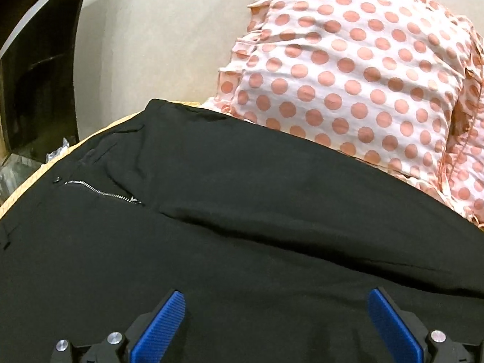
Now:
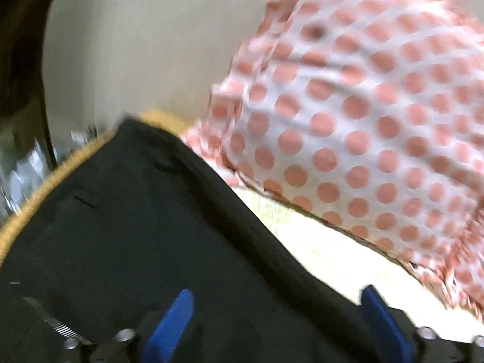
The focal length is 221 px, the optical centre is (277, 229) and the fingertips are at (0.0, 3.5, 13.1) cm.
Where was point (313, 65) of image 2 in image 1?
[287, 39]
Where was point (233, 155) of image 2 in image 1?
[240, 108]
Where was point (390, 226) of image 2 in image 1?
[371, 138]
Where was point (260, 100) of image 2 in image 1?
[255, 65]
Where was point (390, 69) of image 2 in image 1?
[340, 30]
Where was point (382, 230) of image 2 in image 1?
[365, 143]
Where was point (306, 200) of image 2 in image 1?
[299, 128]
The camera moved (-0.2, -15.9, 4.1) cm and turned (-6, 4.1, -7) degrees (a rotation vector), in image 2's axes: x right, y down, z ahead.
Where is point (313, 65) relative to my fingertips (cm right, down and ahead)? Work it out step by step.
Match in image 1: (287, 39)
Lens distortion: too large to triangulate
Depth by eye ≈ 19.2 cm
Right of the camera ≈ 4.0 cm
Down from the camera ≈ -18.0 cm
Offset = (right, down, depth) − fingertips = (4.0, -18.0, 19.2) − (0.0, 3.5, 13.1) = (4.0, -21.5, 6.1) cm
If I closed now, would that point be between the fingertips? no
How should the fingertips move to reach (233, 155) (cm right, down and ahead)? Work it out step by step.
Match in image 1: (240, 108)
Lens distortion: too large to triangulate
Depth by eye ≈ 27.6 cm
Right of the camera ≈ -5.8 cm
Down from the camera ≈ -9.7 cm
Offset = (right, down, depth) − fingertips = (-5.8, -9.7, 27.6) − (0.0, 3.5, 13.1) = (-5.8, -13.2, 14.5) cm
If I closed now, would that point be between the fingertips? no
